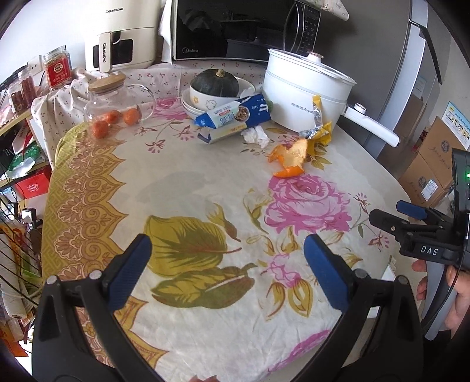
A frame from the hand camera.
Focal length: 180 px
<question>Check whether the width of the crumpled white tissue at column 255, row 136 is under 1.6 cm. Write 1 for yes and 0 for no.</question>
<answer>0</answer>
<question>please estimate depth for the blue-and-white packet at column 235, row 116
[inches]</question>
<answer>Its depth is about 11.9 in.</answer>
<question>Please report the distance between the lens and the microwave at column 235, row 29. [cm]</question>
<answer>It's 34.6 cm away.</answer>
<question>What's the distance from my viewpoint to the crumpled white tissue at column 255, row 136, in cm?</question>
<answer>32.6 cm.</answer>
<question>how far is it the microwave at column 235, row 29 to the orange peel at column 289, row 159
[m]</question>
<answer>It's about 0.376 m.</answer>
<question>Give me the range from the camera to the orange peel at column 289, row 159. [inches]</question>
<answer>I'd say 12.1 in.</answer>
